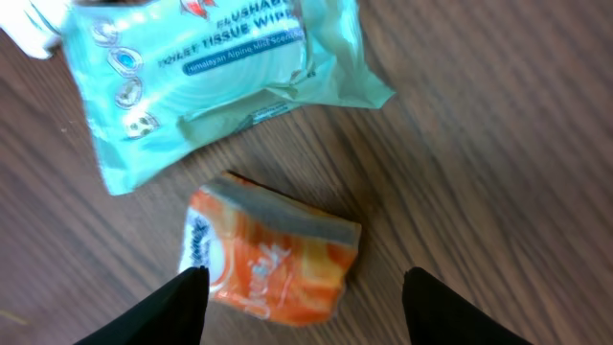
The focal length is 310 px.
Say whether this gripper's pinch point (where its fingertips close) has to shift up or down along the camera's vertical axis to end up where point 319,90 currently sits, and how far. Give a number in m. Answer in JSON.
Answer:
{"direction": "up", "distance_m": 0.066}

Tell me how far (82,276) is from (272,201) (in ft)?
0.436

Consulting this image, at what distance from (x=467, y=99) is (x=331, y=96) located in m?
0.065

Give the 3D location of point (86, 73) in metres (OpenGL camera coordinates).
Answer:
(-0.094, 0.043, -0.134)

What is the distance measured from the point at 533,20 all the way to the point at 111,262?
244 mm

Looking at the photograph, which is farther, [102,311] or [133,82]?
[102,311]

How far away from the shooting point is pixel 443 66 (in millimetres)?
137

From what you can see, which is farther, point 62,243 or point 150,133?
point 62,243

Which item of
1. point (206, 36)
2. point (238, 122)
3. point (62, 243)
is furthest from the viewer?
point (62, 243)

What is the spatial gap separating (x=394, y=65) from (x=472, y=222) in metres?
0.082

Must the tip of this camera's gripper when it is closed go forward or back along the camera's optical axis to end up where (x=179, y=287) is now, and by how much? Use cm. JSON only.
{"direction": "back", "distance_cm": 1.8}

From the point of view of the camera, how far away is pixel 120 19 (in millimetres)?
125

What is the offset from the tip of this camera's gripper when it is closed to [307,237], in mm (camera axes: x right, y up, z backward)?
(2, 8, -34)

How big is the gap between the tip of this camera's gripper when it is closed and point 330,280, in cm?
3.7

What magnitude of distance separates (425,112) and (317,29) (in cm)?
6.2

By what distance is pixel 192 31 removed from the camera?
0.120 m

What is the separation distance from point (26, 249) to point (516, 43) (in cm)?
28.4

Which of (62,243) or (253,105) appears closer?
(253,105)

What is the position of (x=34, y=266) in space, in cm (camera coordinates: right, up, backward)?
(-16.4, -5.8, -18.8)

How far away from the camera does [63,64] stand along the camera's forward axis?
163mm

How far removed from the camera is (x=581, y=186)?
0.448 feet

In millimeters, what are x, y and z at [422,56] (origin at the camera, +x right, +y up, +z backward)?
(53, 51, -137)

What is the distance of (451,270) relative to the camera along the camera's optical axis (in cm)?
15.1

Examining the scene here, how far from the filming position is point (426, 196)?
147mm

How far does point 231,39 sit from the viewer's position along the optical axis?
11.5 cm

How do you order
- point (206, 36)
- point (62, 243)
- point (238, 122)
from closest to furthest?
1. point (206, 36)
2. point (238, 122)
3. point (62, 243)

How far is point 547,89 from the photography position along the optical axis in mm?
132
